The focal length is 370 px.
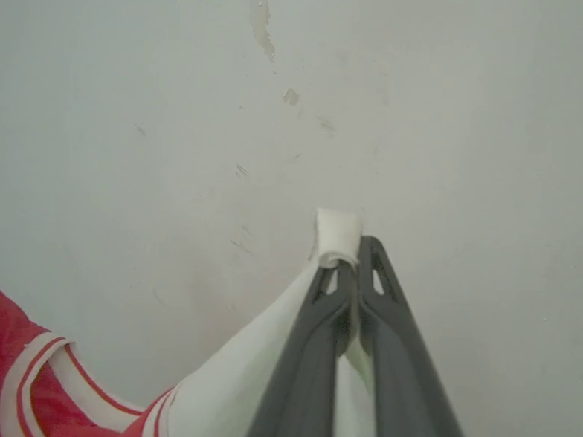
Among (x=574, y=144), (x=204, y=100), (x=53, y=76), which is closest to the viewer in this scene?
(x=574, y=144)

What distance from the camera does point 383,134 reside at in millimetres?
365

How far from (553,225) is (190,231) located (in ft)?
1.333

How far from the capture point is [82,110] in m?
0.453

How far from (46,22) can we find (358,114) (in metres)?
0.362

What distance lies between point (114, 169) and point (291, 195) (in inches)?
8.39

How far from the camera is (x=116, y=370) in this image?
0.582m

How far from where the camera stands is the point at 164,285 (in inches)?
19.78

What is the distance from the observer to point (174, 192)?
0.453m

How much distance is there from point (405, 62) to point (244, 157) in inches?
7.77

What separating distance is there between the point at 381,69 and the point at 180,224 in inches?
11.44

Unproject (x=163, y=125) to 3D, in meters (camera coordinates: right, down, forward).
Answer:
(-0.140, -0.104, 0.429)

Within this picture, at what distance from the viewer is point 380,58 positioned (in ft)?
1.129

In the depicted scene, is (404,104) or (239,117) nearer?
(404,104)

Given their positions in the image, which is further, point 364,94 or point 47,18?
point 47,18

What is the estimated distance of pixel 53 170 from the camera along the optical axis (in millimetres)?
489

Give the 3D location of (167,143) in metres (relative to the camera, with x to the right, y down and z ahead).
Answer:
(-0.137, -0.084, 0.435)

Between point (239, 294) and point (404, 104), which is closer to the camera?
point (404, 104)

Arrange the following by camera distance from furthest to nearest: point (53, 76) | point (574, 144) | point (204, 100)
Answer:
point (53, 76)
point (204, 100)
point (574, 144)

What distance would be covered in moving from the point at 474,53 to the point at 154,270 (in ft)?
1.459

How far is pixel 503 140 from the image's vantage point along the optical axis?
1.089 feet

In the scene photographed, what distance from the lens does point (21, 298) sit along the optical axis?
22.80 inches

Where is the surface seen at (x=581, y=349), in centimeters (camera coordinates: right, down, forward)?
(32.9, 15.3, 37.6)
